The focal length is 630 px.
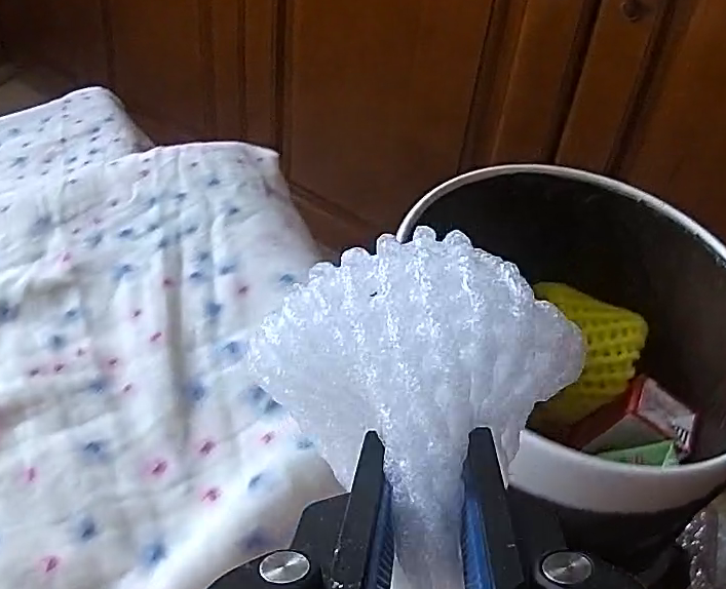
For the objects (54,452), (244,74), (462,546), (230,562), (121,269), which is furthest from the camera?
(244,74)

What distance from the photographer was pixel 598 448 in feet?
1.064

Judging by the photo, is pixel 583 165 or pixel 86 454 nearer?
pixel 86 454

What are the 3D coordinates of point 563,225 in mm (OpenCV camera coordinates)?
(116, -41, 355)

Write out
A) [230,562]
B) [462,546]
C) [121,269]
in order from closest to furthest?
[462,546] < [230,562] < [121,269]

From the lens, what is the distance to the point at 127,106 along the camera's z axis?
3.586 feet

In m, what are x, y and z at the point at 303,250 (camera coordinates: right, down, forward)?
(-0.030, -0.022, 0.321)

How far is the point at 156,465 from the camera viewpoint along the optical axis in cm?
23.0

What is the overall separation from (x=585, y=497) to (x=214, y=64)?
2.733ft

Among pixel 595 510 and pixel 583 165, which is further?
pixel 583 165

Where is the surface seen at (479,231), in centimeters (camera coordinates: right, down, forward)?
(6.3, -3.4, 34.0)

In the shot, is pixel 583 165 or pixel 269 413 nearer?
pixel 269 413

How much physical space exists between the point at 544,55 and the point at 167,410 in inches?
19.18

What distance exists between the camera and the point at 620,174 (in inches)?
23.23

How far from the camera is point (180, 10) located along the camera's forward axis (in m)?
0.854

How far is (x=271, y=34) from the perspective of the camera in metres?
0.769

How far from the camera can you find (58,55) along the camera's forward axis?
1.165m

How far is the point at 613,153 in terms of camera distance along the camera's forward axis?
1.897ft

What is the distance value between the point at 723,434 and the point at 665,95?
35.4 cm

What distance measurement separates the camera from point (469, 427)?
0.370 feet

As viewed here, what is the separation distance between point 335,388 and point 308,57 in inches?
28.29

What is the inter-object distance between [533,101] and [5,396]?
536 millimetres

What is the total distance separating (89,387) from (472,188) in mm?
213
